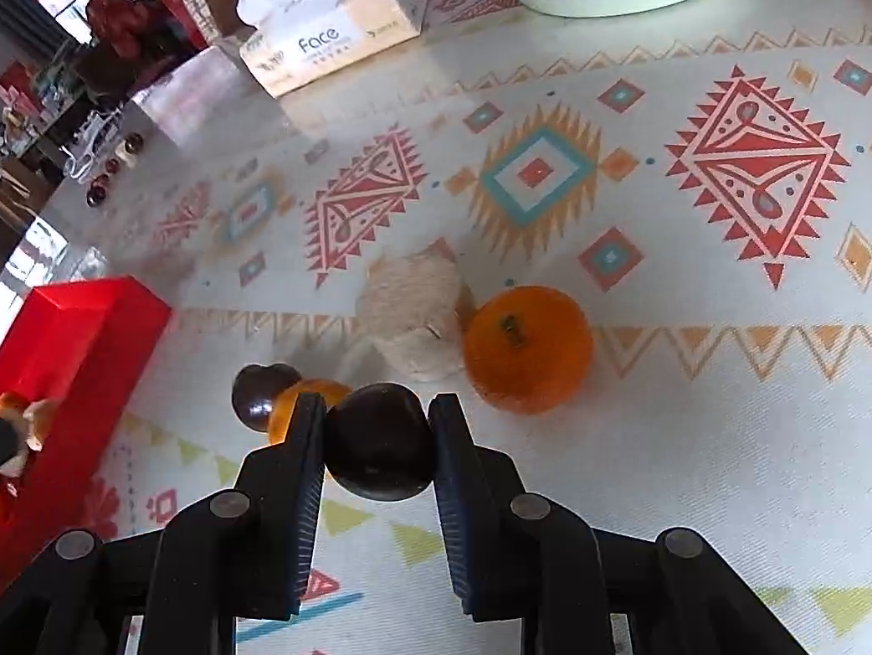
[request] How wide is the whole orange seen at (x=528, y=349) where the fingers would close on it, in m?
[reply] 0.036 m.
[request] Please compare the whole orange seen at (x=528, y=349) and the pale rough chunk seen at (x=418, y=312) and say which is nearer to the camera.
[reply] The whole orange.
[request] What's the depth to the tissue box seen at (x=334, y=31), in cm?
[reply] 35.0 cm.
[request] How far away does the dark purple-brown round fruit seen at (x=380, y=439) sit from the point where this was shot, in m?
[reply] 0.108 m.
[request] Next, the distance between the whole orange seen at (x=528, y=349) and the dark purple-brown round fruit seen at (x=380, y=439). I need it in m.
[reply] 0.045 m.
